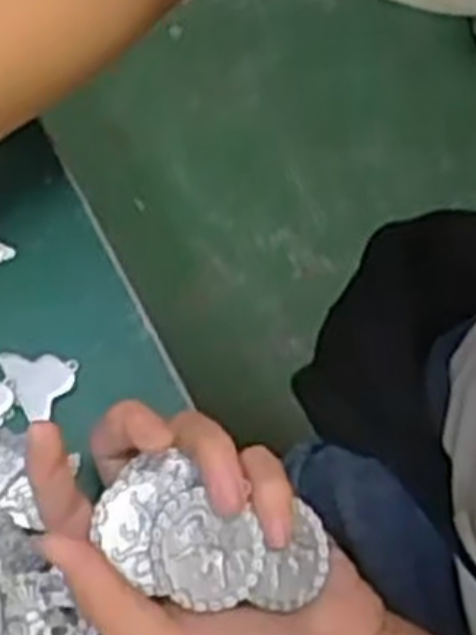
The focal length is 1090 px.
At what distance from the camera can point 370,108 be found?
1.24m

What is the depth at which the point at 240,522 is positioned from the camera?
0.35 meters

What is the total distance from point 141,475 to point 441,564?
203mm

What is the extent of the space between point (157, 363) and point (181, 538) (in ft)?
0.30

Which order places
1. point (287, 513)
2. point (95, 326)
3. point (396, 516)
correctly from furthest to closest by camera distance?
1. point (396, 516)
2. point (95, 326)
3. point (287, 513)

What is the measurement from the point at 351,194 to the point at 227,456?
36.68 inches

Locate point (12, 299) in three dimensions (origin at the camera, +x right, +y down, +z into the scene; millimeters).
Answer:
(-89, -7, 424)

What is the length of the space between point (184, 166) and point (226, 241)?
0.10 meters

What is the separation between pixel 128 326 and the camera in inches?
16.63

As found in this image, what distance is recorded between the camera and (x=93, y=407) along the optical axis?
41.3cm

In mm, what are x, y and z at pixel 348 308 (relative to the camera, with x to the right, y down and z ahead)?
(65, -6, 653)

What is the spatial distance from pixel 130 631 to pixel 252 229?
3.068ft

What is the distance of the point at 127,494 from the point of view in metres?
0.35

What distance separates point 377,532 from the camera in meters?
0.51

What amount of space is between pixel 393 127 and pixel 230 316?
0.967 feet

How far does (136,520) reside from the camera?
0.35 m

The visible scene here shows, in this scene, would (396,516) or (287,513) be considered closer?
(287,513)

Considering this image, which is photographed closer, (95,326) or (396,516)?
(95,326)

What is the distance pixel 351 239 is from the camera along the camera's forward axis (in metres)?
1.24

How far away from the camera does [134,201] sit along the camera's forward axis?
122.0cm

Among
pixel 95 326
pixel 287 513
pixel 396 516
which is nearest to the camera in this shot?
pixel 287 513

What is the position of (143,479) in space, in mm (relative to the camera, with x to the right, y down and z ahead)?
(-31, 52, 350)
